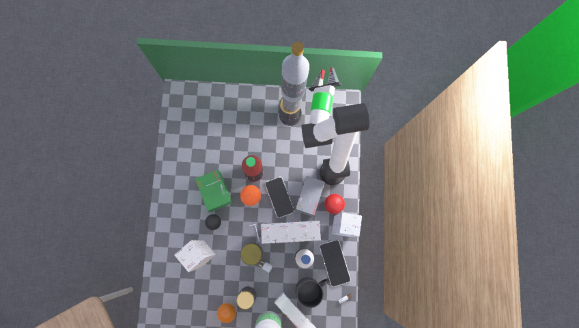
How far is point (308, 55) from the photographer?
1320mm

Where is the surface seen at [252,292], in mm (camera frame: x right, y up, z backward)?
(-122, -428, -1361)

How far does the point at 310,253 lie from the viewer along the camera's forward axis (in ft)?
4.395

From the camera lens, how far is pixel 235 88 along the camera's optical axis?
1.584 metres

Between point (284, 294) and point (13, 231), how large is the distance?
1.817m

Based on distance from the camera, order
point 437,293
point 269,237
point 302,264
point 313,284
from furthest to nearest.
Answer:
point 437,293
point 313,284
point 302,264
point 269,237

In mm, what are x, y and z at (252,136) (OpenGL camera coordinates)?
(-142, 105, -1551)

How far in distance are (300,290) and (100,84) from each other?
1865mm

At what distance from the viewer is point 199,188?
1.442m

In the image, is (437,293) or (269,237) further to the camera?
(437,293)

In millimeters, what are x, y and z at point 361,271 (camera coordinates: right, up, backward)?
(417, -623, -2360)

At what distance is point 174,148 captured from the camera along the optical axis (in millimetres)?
1533

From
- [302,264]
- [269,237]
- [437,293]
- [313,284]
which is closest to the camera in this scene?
[269,237]

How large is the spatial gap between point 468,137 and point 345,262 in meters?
0.607

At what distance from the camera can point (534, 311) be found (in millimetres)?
2350

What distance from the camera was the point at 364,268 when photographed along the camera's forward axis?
2.364 meters

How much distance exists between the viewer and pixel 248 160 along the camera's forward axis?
4.316 feet

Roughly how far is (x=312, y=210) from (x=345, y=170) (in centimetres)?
18.1

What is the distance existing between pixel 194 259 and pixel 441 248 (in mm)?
926

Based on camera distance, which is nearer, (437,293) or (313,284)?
(313,284)

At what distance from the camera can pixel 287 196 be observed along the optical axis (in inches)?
59.26

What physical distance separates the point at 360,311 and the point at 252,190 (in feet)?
4.162

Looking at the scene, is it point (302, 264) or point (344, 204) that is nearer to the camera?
point (302, 264)
